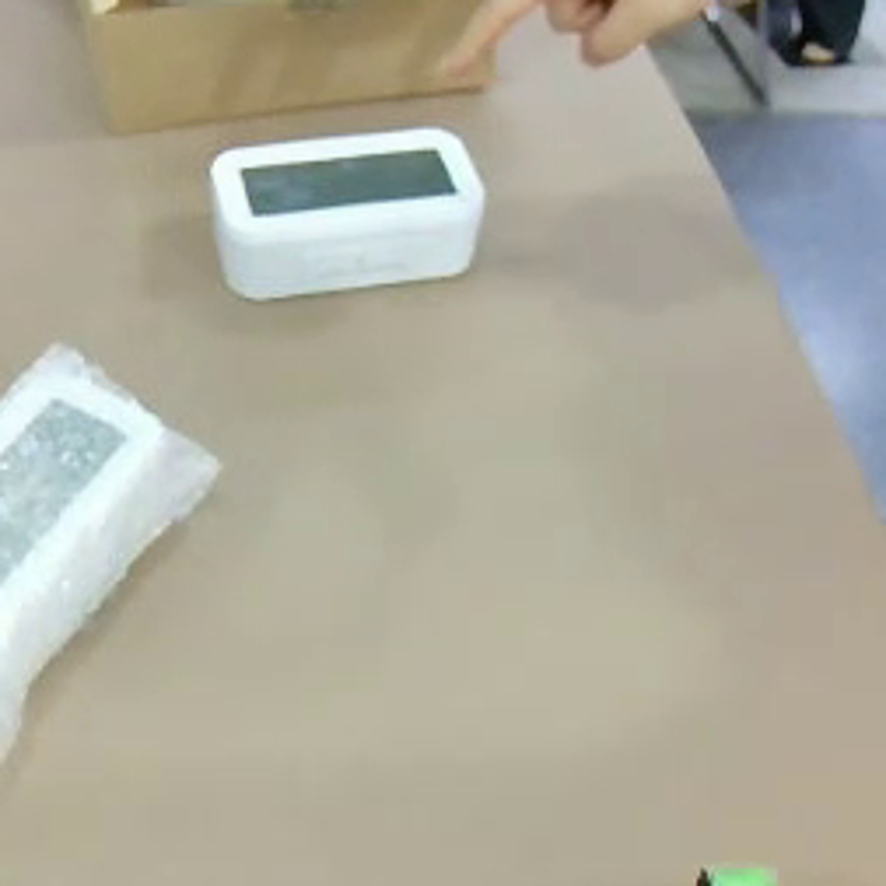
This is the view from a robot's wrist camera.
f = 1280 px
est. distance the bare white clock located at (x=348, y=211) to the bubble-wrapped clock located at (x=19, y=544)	250 millimetres
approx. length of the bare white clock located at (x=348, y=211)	139 millimetres
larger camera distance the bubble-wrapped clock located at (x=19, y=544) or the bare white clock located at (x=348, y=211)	the bare white clock
